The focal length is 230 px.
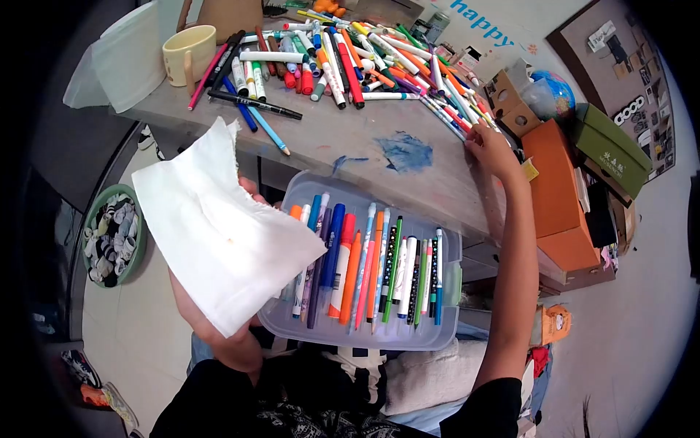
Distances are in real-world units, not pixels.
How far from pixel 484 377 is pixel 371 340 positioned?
0.608ft

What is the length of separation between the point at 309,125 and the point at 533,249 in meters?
0.370

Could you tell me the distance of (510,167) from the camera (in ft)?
0.946

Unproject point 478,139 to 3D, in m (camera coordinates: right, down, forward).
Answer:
(0.229, -0.176, 0.384)

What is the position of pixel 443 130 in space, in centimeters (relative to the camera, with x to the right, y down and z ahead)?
(15.0, -18.3, 37.8)

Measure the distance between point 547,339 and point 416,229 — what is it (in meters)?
1.103

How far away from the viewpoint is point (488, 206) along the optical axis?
377 millimetres

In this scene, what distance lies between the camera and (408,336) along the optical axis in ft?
0.961

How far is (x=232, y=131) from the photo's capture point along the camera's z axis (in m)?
0.141

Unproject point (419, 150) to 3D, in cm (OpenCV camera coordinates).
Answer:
(8.6, -12.0, 33.0)

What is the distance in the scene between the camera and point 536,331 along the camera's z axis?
2.623 ft

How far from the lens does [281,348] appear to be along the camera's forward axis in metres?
0.406

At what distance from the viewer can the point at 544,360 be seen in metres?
0.769

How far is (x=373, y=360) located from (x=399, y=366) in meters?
0.111

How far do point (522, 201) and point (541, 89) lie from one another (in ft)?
1.416

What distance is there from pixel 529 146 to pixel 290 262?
0.677m

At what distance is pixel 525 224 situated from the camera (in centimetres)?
27.5

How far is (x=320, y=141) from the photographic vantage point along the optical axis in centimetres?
26.7
